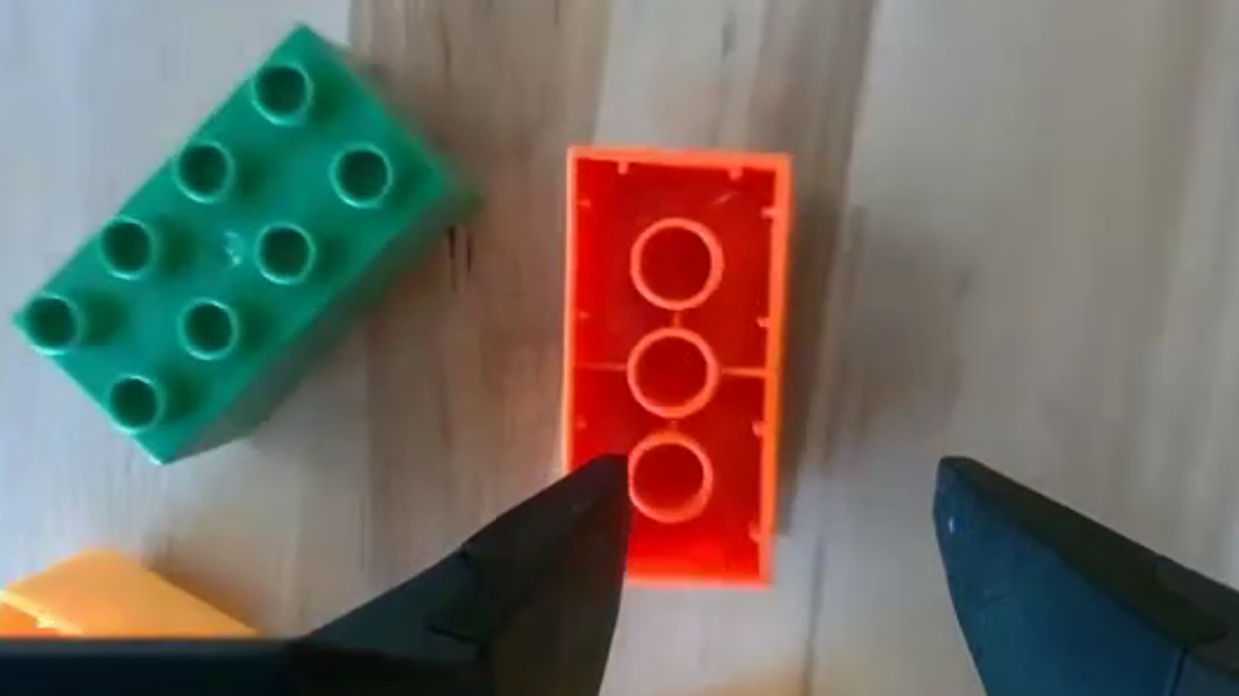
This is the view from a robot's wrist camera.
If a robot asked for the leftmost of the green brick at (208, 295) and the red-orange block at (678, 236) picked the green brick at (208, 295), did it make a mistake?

no

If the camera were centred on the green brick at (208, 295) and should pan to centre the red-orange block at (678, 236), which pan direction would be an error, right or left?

left

